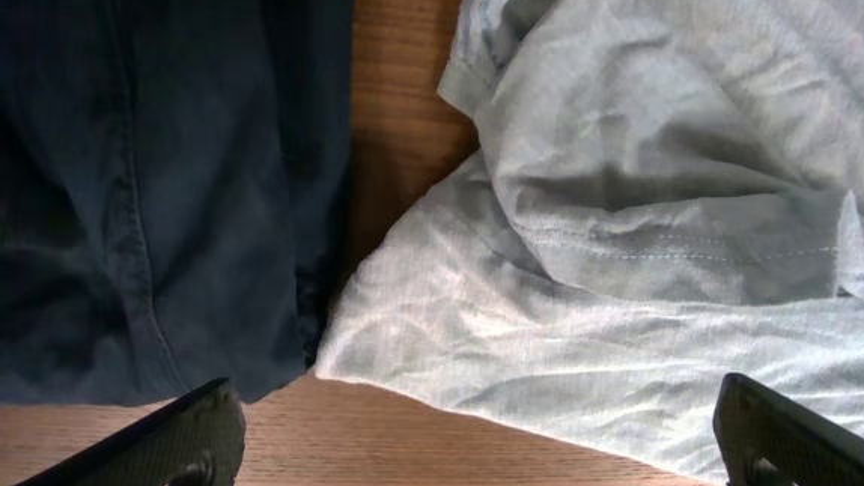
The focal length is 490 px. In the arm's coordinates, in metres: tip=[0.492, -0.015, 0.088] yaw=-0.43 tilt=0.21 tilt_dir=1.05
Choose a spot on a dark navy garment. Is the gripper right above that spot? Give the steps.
Dark navy garment: at (175, 56)
Spot straight below the gripper: (476, 284)
Offset right in the image ≈ -0.078 m
Offset up in the image ≈ 0.068 m
Image right, in the arm's axes = (cos(yaw), sin(yaw)) = (cos(-0.43), sin(-0.43)) = (0.909, -0.417)
Image up, in the arm's axes = (-sin(yaw), cos(yaw)) = (0.417, 0.909)
Move = offset right * image right + offset up * image up = -0.078 * (0.909, -0.417) + 0.068 * (0.417, 0.909) = (-0.043, 0.094) m
Goal = tip + move = (0.492, -0.015) + (-0.043, 0.094) = (0.449, 0.079) m
Length of the move = sqrt((-0.043)^2 + 0.094^2) = 0.103 m
Lined up (within 0.02 m)? 0.103 >= 0.02, so no
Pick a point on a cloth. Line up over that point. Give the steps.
Cloth: at (694, 226)
Spot straight below the gripper: (476, 284)
Offset right in the image ≈ 0.070 m
Offset up in the image ≈ 0.019 m
Image right, in the arm's axes = (cos(yaw), sin(yaw)) = (cos(-0.43), sin(-0.43)) = (0.909, -0.417)
Image up, in the arm's axes = (-sin(yaw), cos(yaw)) = (0.417, 0.909)
Move = offset right * image right + offset up * image up = 0.070 * (0.909, -0.417) + 0.019 * (0.417, 0.909) = (0.072, -0.012) m
Goal = tip + move = (0.492, -0.015) + (0.072, -0.012) = (0.564, -0.027) m
Length of the move = sqrt(0.072^2 + (-0.012)^2) = 0.073 m
Lined up before moving (within 0.02 m)? 0.073 >= 0.02, so no
